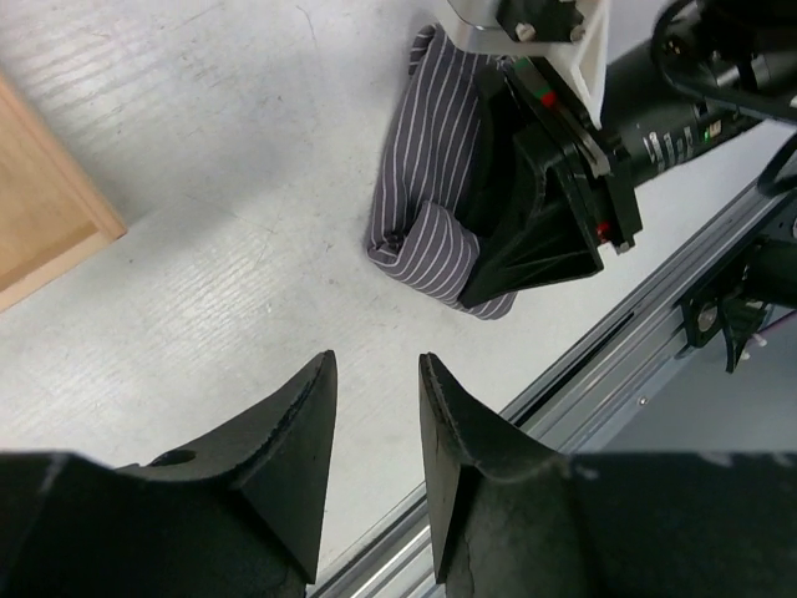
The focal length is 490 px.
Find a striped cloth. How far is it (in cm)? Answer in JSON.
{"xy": [419, 243], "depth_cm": 26.1}
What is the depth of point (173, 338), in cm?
24.8
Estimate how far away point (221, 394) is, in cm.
26.8
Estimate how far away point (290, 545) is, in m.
0.079
